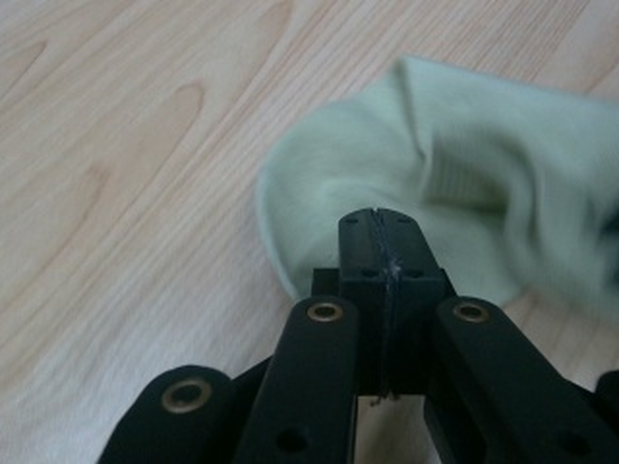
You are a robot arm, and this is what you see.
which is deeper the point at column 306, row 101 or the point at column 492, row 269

The point at column 306, row 101.

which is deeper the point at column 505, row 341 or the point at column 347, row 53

The point at column 347, row 53.

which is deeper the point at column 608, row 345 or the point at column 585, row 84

The point at column 585, row 84.

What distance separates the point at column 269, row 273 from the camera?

~11.0 centimetres.

